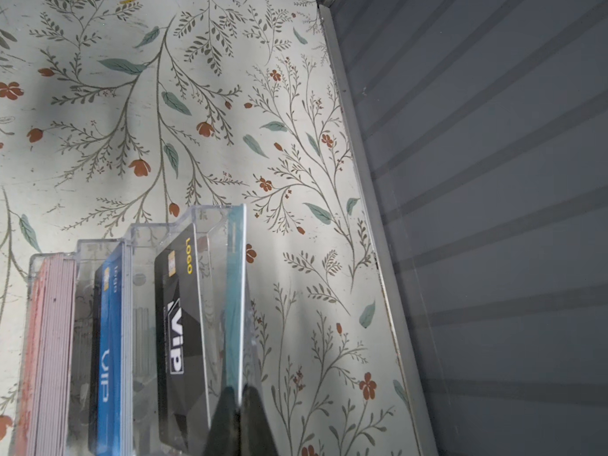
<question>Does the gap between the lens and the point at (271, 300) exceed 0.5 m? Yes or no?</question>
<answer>no</answer>
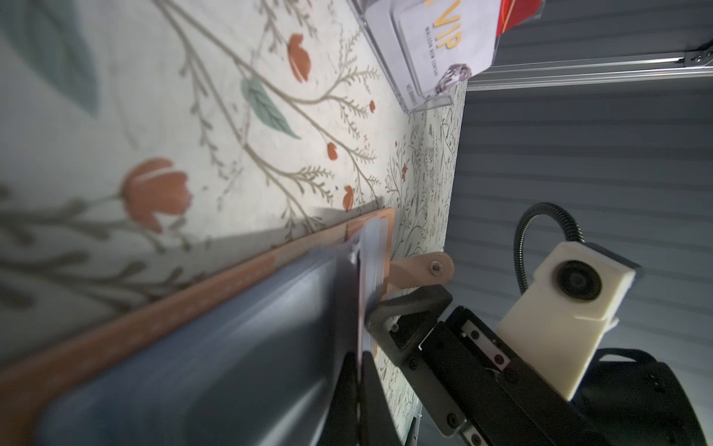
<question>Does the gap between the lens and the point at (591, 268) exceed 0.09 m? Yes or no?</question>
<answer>yes</answer>
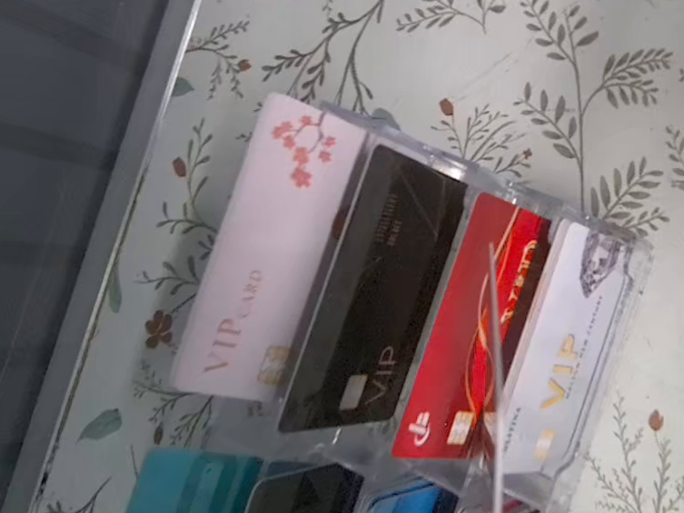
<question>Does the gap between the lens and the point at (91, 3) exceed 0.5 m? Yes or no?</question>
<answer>no</answer>
